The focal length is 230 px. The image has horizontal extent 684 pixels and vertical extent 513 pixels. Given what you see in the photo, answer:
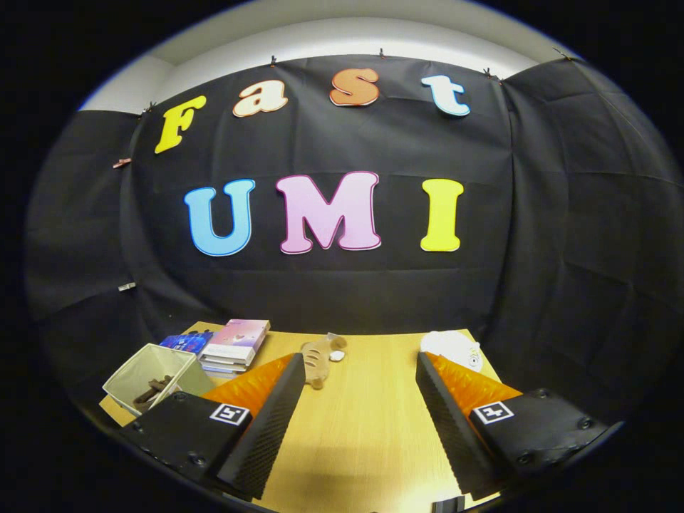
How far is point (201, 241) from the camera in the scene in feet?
2.804

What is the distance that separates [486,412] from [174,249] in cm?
117.3

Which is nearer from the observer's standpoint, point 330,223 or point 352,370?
point 352,370

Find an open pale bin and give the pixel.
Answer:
[148, 374]

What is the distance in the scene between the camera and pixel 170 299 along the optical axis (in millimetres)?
933

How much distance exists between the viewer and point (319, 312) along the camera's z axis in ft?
2.907

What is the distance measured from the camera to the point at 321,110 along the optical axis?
724 millimetres

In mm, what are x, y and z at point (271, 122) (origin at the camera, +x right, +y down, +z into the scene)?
(-293, -603, 750)

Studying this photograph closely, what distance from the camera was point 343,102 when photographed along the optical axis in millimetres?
722

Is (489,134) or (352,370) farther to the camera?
(489,134)

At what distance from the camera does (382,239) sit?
824mm

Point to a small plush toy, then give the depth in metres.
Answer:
(319, 356), 0.600 metres

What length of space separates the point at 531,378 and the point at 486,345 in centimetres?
32.4

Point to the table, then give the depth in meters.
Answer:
[358,427], 0.376 meters

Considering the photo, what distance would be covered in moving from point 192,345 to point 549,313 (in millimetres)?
1337

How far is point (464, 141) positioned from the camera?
723mm

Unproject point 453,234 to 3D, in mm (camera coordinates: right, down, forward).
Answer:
(419, -98, 811)

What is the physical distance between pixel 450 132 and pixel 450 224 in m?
0.430

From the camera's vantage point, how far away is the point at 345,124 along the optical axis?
0.738 metres

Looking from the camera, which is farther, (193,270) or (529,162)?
(193,270)
